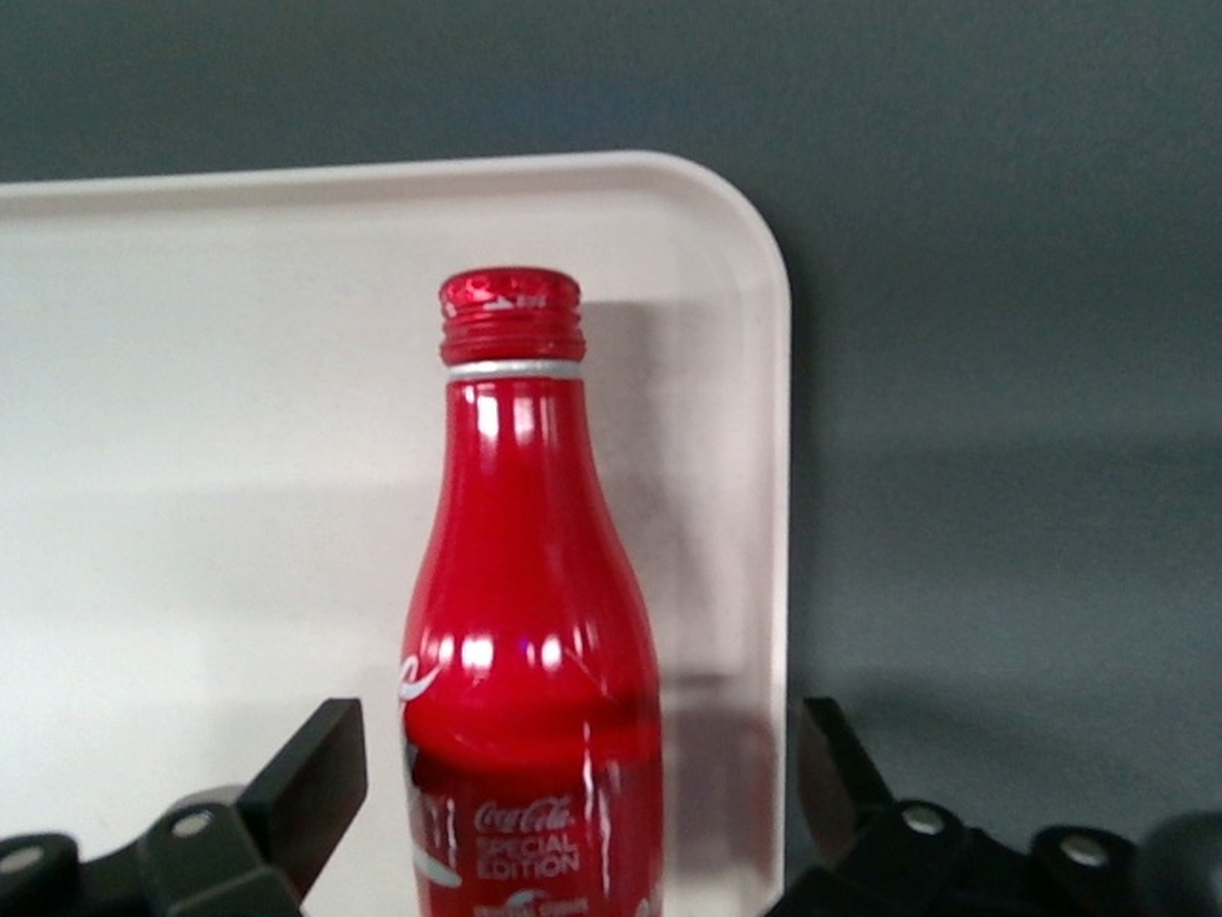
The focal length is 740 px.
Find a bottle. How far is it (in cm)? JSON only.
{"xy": [527, 677], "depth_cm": 13.5}
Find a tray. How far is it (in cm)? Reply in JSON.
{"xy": [222, 377], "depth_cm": 19.0}
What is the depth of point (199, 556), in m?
0.192
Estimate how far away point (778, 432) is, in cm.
17.3
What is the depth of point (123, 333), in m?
0.193
